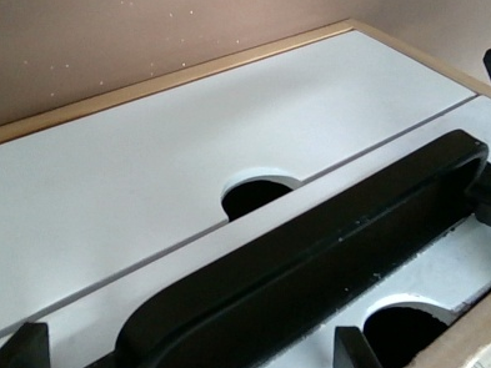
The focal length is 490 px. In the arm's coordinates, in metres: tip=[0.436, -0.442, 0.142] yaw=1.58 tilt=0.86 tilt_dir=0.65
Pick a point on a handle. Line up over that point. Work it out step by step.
Handle: at (319, 266)
Spot straight below the gripper: (192, 335)
Gap right in the picture ≈ 0.047 m
Gap up in the picture ≈ 0.012 m
Picture right, in the arm's axes = (cos(yaw), sin(yaw)) = (cos(1.58), sin(1.58)) = (-0.009, 1.000)
Picture up, in the arm's axes = (-sin(yaw), cos(yaw)) = (-1.000, -0.009)
Move = gap right * picture right + gap up * picture up = 0.047 * (-0.009, 1.000) + 0.012 * (-1.000, -0.009) = (-0.012, 0.047) m
Goal = tip + move = (0.436, -0.442) + (-0.012, 0.047) = (0.424, -0.395) m
Length of the move = sqrt((-0.012)^2 + 0.047^2) = 0.049 m
Lined up before moving (within 0.02 m)? 0.049 >= 0.02, so no
